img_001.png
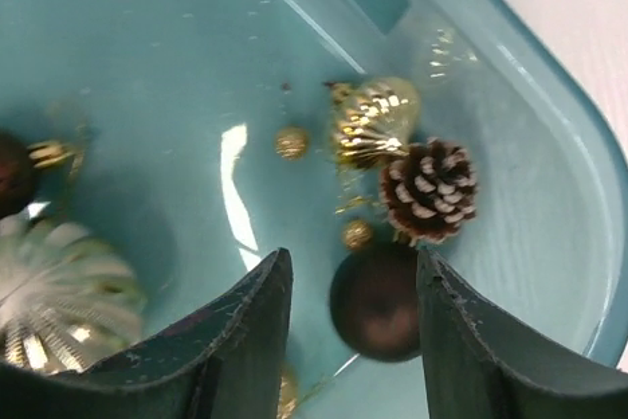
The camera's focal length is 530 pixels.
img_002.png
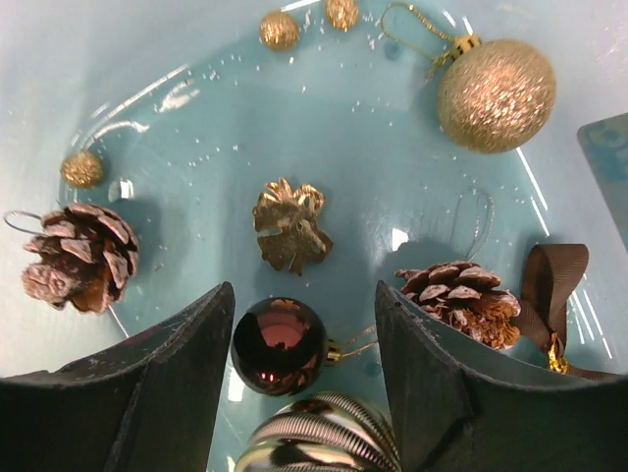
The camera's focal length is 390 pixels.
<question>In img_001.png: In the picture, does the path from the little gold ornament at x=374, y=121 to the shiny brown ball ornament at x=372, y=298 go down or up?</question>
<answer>Down</answer>
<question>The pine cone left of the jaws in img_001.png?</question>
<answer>No</answer>
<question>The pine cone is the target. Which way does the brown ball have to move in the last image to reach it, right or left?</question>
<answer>Left</answer>
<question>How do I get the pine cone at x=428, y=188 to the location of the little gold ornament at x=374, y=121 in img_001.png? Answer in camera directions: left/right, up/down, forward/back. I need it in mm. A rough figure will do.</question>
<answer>20 mm left; 25 mm up; 1 mm back</answer>
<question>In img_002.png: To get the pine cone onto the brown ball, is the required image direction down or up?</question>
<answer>Up</answer>
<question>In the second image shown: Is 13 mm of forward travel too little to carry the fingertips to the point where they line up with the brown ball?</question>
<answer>Yes</answer>
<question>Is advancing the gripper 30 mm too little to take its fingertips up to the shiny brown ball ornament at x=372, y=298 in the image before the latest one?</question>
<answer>No</answer>
